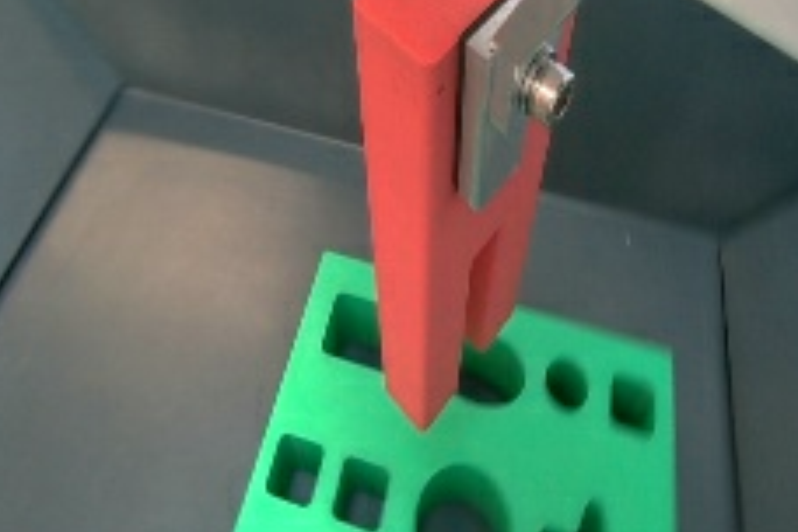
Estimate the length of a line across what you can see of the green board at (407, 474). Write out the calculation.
True size ≈ 23.5 cm
Edge pixels: (253, 474), (673, 474)
Size in pixels = 673 − 253 = 420 px
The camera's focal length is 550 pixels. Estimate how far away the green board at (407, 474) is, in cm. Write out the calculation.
Depth = focal length × true size ÷ size in pixels = 550 × 23.5 ÷ 420 = 30.8 cm
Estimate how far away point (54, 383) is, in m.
0.38
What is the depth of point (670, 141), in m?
0.40
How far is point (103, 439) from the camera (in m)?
0.36
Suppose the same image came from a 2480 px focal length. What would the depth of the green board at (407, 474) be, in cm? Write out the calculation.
Depth = focal length × true size ÷ size in pixels = 2480 × 23.5 ÷ 420 = 138.8 cm
